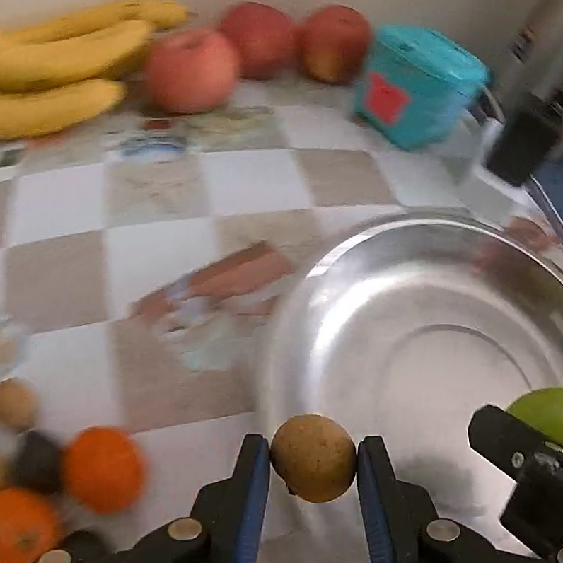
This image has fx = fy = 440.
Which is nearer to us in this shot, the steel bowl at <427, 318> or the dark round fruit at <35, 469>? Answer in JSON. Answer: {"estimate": "dark round fruit"}
